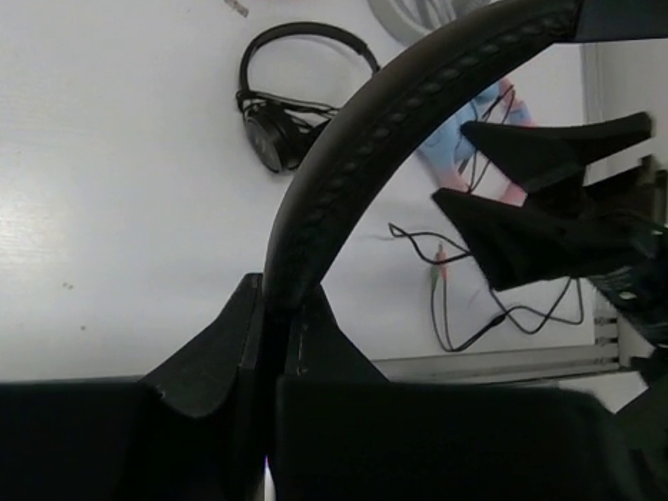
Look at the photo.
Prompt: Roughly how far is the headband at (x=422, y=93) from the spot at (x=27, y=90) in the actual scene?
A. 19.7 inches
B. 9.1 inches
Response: A.

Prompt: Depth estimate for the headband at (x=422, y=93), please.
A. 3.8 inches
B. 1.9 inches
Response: A.

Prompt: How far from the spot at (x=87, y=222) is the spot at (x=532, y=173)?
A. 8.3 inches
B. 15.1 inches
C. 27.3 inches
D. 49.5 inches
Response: B.

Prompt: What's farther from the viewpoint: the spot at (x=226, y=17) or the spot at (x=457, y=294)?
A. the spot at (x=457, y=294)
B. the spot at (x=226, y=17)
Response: A.

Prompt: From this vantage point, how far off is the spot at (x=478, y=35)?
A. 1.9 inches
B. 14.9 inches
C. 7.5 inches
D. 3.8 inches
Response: D.

